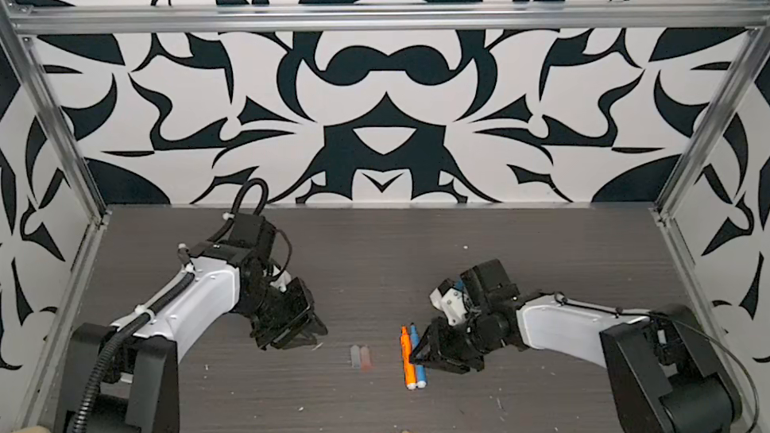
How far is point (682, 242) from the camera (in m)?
1.237
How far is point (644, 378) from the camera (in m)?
0.552
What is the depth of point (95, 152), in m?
1.167
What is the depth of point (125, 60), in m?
1.025
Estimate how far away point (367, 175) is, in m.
1.222
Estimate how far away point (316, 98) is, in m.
1.090
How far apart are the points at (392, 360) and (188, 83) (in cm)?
59.7
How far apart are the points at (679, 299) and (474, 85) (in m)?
0.546
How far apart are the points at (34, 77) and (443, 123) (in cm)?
71.6
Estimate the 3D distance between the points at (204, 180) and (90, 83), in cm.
27.0
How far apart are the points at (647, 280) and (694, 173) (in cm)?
24.0
